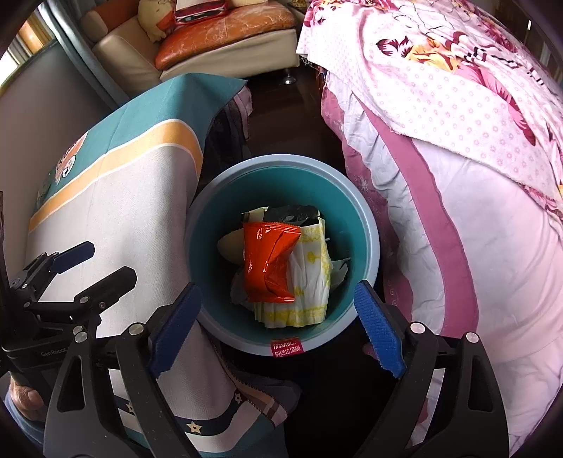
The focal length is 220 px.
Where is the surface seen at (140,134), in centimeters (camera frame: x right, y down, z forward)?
(-21.2, -14.3, 26.3)

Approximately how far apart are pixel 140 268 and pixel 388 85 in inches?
14.34

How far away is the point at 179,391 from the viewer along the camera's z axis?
0.460 ft

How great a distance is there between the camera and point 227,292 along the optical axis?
0.312 meters

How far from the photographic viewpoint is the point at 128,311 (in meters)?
0.173

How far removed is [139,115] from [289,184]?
29.6 cm

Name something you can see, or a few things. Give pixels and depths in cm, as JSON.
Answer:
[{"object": "bin", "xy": [372, 226], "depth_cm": 21.9}]

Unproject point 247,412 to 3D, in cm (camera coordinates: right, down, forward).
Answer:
(-3.6, 21.7, 18.3)

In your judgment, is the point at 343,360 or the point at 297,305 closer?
the point at 297,305

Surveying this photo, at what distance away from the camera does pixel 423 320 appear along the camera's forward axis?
9.91 inches

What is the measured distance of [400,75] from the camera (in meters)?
0.179

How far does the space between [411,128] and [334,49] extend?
0.262 meters

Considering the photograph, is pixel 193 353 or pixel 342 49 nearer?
pixel 193 353

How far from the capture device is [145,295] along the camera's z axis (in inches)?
6.92

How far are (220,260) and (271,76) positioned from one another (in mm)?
1136

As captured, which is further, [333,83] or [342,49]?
[333,83]

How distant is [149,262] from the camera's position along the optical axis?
185mm

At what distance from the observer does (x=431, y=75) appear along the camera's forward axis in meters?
0.140
